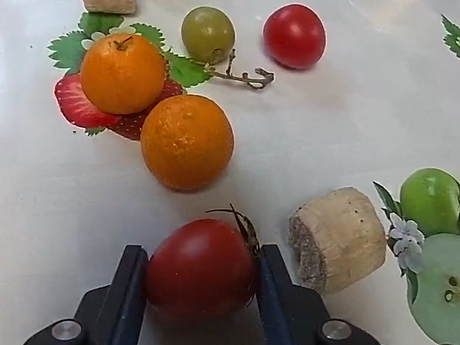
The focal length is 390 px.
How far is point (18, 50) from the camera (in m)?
0.18
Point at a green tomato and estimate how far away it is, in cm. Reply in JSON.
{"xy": [207, 31], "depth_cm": 17.5}
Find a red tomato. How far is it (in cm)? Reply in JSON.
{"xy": [291, 33], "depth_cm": 17.9}
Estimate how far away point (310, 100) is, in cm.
18.7
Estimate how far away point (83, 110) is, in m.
0.17
